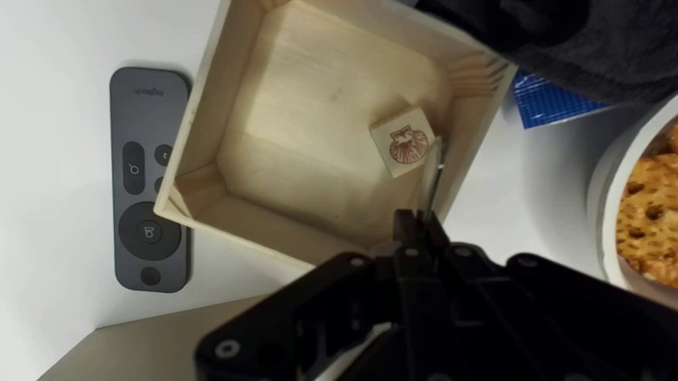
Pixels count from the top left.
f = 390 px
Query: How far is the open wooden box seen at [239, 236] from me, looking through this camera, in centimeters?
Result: ~19.7 cm
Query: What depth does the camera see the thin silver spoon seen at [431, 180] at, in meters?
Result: ~0.157 m
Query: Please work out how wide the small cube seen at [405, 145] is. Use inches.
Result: ~1.2 in
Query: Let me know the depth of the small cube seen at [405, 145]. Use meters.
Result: ~0.209 m
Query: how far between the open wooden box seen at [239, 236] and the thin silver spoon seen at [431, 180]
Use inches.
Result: ~4.0 in
